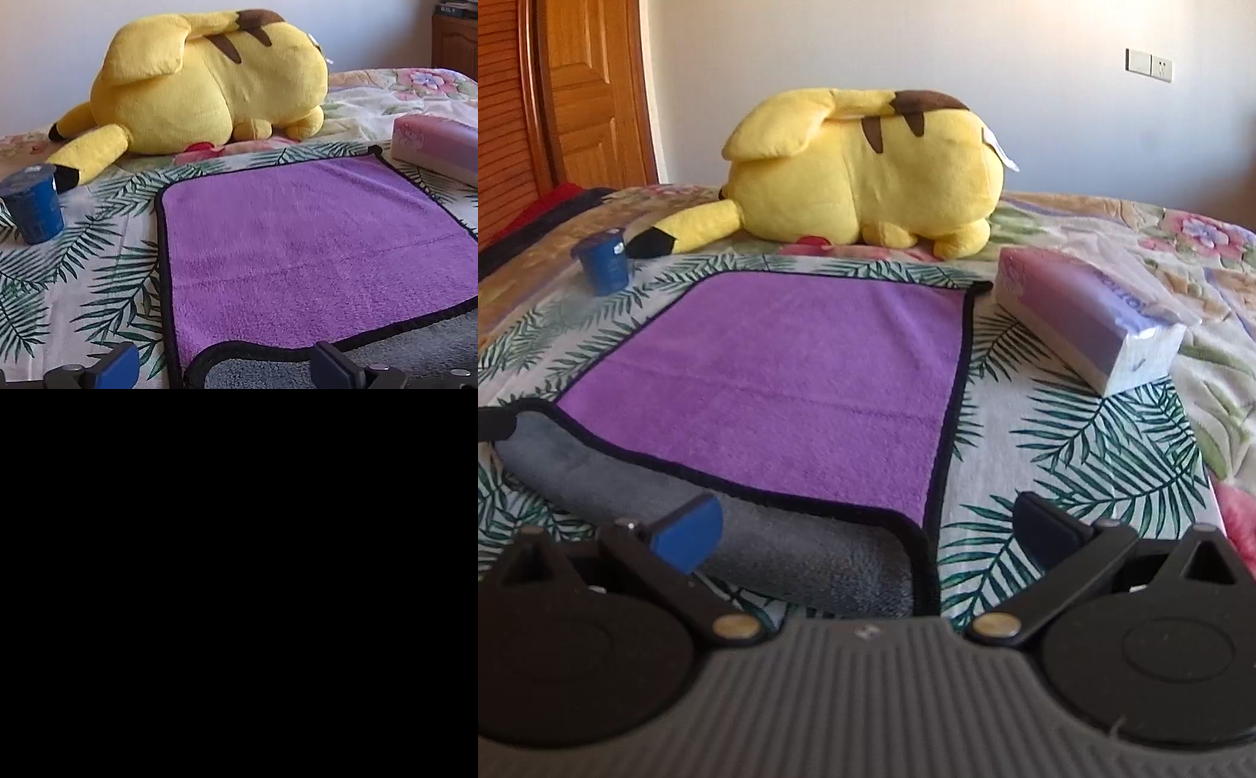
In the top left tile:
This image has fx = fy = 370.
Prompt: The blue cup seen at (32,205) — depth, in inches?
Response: ~12.2in

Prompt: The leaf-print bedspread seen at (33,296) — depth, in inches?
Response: ~10.3in

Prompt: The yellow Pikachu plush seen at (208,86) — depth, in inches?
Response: ~20.6in

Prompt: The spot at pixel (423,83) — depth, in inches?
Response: ~33.4in

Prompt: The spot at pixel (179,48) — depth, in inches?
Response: ~19.5in

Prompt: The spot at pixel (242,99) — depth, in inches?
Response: ~21.5in

